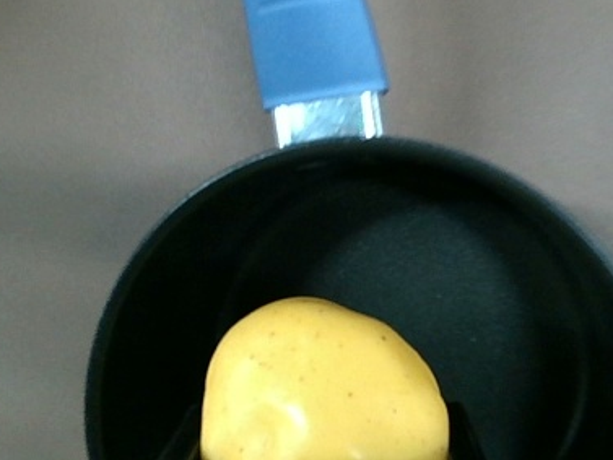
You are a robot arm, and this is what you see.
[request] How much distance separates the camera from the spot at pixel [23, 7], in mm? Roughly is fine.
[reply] 295 millimeters
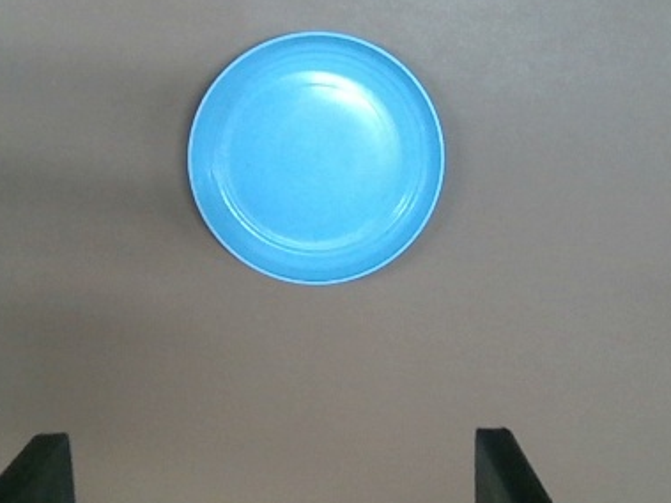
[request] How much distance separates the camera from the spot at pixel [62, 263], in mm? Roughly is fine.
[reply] 565 millimeters
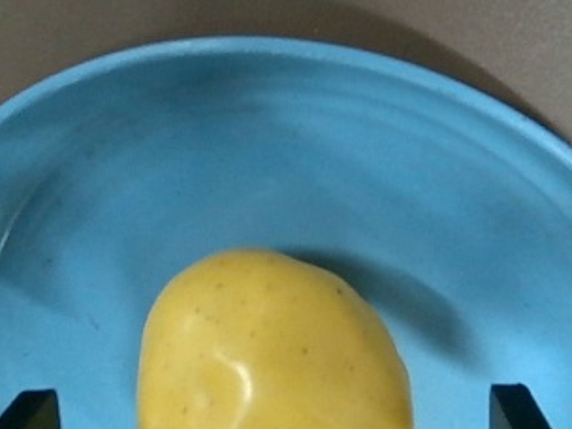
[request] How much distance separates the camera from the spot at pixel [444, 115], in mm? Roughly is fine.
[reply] 144 millimeters
